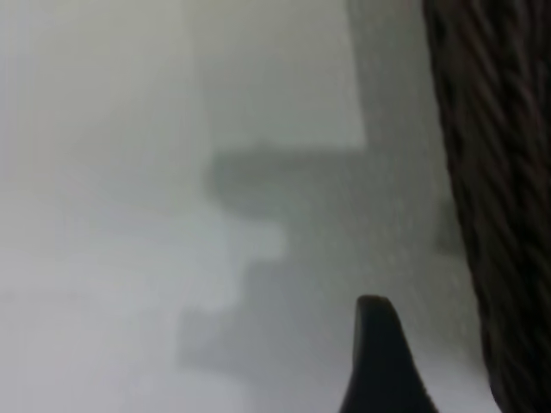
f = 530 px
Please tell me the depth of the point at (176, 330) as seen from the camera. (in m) Looks like 0.239 m.
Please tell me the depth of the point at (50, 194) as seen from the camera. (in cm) That's 24.4 cm.
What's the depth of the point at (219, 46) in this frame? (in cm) Roughly 23.9 cm from the viewpoint.
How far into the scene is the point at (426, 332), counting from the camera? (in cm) The depth is 23.2 cm.
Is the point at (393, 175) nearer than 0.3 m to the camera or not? yep
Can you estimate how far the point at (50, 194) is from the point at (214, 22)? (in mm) Best guess: 108 mm.
